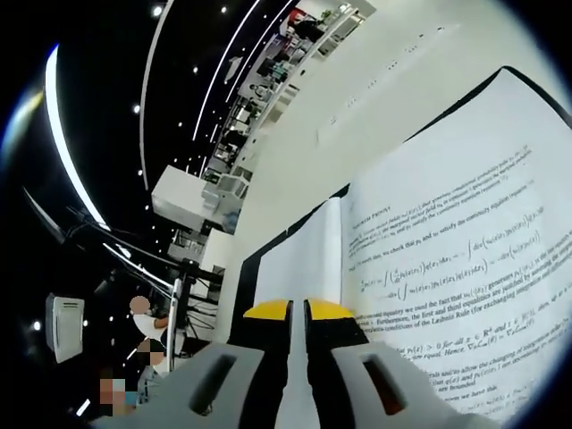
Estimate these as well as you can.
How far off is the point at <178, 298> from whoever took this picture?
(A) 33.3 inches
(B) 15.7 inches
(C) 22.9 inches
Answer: B
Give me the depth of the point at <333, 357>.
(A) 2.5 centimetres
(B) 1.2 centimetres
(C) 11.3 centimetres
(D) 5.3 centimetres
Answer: D
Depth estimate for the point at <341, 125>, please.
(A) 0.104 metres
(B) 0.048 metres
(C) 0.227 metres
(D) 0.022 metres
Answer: C
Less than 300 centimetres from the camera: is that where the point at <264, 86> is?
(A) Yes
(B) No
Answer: B
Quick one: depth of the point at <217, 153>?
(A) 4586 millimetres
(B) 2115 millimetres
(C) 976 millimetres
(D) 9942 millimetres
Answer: A
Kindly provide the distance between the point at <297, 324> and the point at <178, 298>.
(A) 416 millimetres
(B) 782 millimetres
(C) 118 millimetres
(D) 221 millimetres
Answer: A
